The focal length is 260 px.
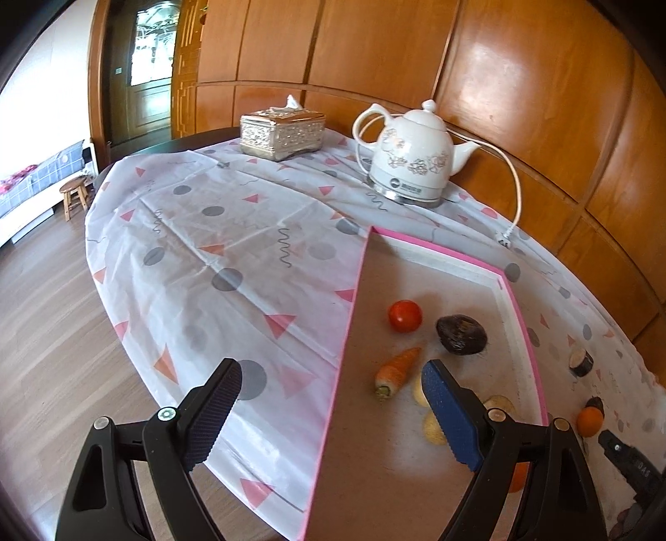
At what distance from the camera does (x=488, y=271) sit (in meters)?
0.278

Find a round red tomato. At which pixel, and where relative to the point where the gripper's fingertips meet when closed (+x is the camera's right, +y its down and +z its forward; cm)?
(405, 315), offset (6.1, -1.3, 7.3)

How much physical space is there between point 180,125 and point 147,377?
243.0 cm

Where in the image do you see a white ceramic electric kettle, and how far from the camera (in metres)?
(412,167), 0.372 metres

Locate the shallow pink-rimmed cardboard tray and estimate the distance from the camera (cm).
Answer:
(516, 317), 22.6 cm

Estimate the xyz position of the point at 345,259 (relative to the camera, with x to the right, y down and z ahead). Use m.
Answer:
(0.016, -0.032, 0.280)

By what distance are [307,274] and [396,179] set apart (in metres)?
0.265

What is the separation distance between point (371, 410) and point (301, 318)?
93 mm

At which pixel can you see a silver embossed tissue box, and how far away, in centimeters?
(282, 132), 43.3 centimeters

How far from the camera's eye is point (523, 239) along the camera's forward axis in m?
0.411

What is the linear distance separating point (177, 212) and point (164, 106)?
155.70 inches

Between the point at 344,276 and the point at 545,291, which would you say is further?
the point at 545,291

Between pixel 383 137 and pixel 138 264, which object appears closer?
pixel 138 264

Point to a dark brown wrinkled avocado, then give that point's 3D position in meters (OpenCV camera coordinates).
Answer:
[461, 334], at (0.109, 0.038, 0.192)

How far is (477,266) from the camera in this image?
28.0 centimetres

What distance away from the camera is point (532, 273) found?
1.033ft

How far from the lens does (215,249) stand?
253 millimetres

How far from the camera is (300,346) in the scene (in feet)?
0.631

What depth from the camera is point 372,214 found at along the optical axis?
1.149ft

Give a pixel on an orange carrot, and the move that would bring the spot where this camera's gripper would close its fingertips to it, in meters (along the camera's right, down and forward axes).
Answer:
(398, 369), offset (0.047, 0.021, 0.038)

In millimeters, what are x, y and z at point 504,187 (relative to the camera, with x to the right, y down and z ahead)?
(362, -213, 412)

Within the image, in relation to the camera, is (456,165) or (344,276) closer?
(344,276)

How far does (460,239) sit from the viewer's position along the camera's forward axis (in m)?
0.331
